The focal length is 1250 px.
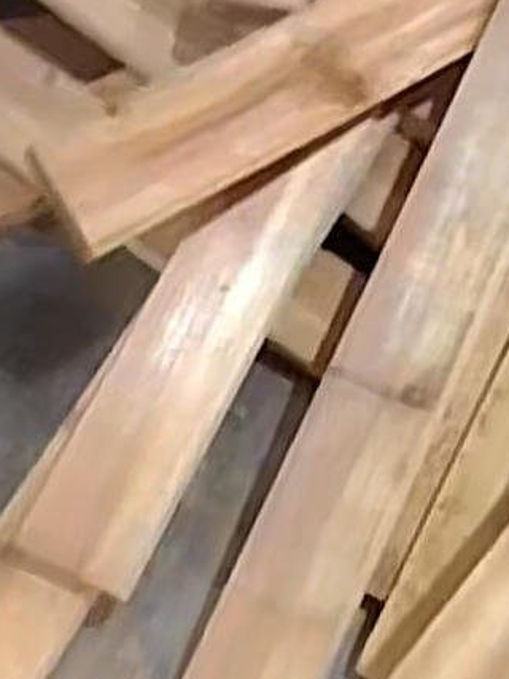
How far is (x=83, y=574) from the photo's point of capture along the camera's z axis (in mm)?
593

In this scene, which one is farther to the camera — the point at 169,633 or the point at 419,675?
the point at 169,633

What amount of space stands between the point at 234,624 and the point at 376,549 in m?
0.076

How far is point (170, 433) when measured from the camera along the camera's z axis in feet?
2.022

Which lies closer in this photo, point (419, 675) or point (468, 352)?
point (419, 675)

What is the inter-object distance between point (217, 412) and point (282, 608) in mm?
101

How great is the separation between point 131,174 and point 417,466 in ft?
0.643

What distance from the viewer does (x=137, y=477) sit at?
2.006 feet

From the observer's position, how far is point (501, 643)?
51.1 cm

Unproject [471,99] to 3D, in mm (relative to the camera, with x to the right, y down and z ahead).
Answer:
(114, -126, 646)

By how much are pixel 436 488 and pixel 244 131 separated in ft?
0.656

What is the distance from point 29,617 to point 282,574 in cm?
12.3

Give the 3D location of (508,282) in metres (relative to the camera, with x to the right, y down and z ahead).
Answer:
(0.129, -0.029, 0.628)

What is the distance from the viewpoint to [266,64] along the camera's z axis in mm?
622

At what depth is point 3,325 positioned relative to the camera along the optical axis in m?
0.749

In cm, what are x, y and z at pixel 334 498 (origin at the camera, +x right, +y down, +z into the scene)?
(3.9, 7.6, 59.9)

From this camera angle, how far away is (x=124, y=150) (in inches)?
22.90

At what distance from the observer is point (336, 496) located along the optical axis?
1.964ft

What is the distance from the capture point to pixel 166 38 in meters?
0.780

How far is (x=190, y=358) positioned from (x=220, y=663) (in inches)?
5.84
